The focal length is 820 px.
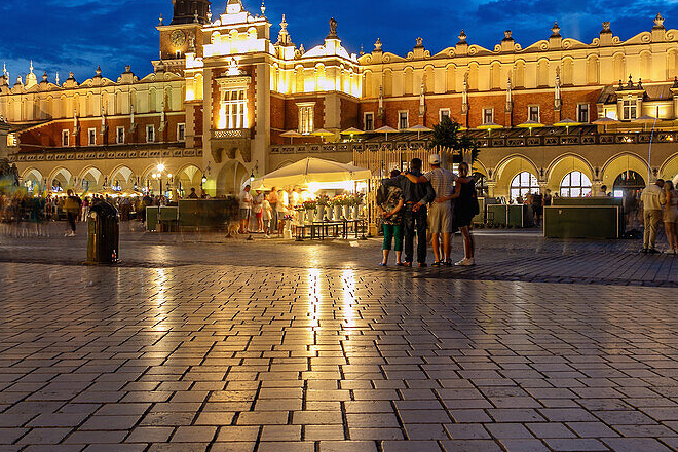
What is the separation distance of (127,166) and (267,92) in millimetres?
11676

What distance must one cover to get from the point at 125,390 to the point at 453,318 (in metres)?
3.33

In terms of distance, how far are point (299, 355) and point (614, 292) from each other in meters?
4.98

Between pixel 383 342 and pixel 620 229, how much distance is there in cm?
1881

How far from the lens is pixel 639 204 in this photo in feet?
96.3

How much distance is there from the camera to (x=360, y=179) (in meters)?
23.4

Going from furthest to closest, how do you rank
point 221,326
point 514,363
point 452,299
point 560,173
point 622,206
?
point 560,173
point 622,206
point 452,299
point 221,326
point 514,363

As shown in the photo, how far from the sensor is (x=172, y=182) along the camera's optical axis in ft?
185

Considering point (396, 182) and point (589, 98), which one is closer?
point (396, 182)

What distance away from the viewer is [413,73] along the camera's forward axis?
56417 mm

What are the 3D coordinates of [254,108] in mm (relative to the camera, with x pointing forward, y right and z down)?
(53686, -5595, -7762)

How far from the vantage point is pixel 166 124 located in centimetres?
6303

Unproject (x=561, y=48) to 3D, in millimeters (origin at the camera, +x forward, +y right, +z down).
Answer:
(52663, 14208, -11350)

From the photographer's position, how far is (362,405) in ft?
12.7

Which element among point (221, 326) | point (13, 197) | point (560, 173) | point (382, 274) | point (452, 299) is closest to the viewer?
point (221, 326)

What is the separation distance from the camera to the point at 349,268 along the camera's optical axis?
12.1m

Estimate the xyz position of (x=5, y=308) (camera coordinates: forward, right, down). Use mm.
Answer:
(7264, -2987, 740)

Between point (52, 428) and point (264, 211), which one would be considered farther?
point (264, 211)

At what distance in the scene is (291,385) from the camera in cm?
426

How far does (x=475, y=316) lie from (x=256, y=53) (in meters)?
49.0

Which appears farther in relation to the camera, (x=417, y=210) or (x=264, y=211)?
(x=264, y=211)

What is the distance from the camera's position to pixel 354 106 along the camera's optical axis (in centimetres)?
5733

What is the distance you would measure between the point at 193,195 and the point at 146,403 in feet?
104
